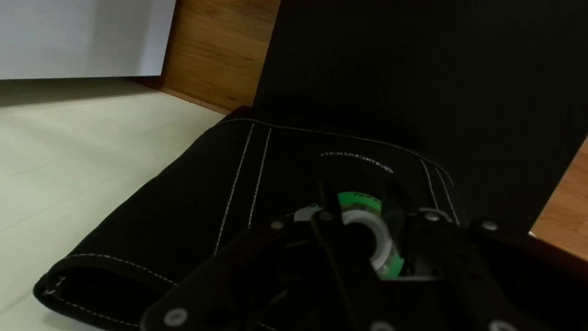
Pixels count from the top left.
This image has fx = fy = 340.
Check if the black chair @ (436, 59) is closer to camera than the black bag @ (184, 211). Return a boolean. False
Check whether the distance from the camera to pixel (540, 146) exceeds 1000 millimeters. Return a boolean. False
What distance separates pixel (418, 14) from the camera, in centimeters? It's about 53.9 centimeters away.
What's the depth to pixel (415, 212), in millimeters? Its depth is about 134 millimeters.
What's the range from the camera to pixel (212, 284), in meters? Looks like 0.090 meters.
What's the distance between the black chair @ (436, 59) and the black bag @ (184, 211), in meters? Just about 0.472 meters.
